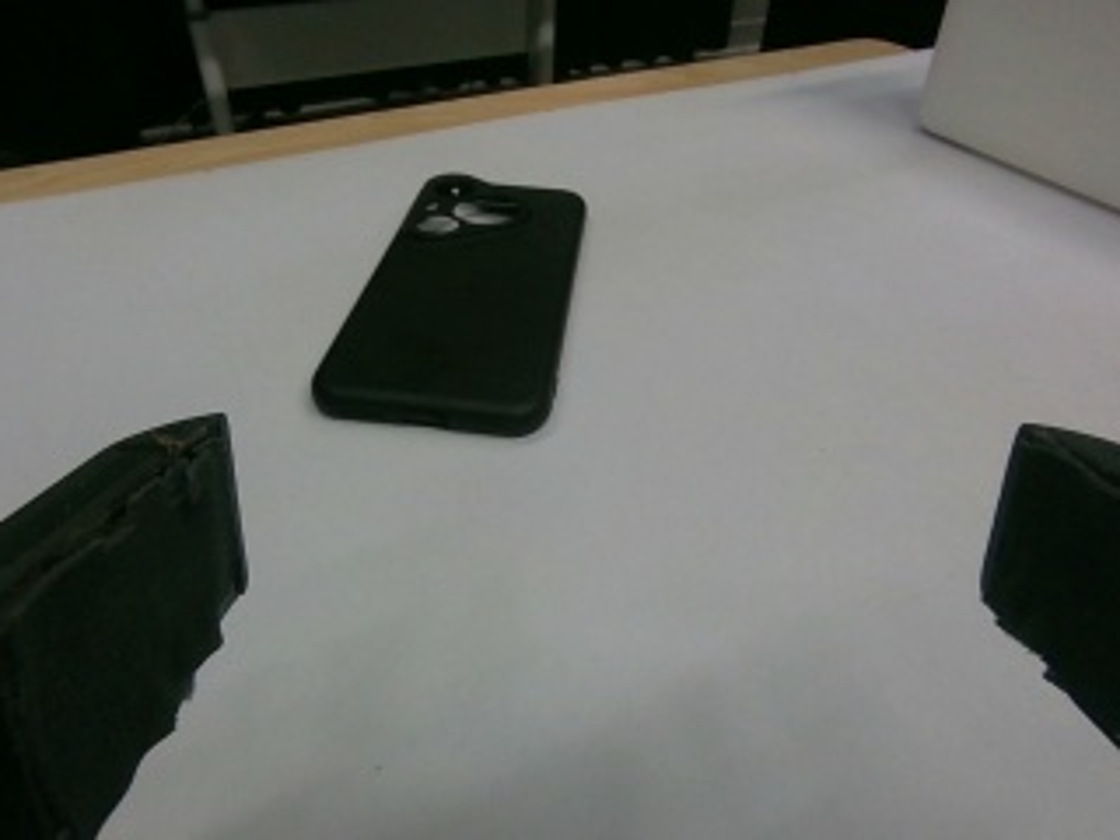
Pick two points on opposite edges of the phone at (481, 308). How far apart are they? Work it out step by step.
Actual size ≈ 7.6 cm
Endpoints: (364, 288), (564, 323)
Size in the image = √((564 - 364)² + (323 - 288)²) = 203 px
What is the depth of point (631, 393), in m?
0.259
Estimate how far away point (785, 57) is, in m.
0.619
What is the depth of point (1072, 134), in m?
0.380
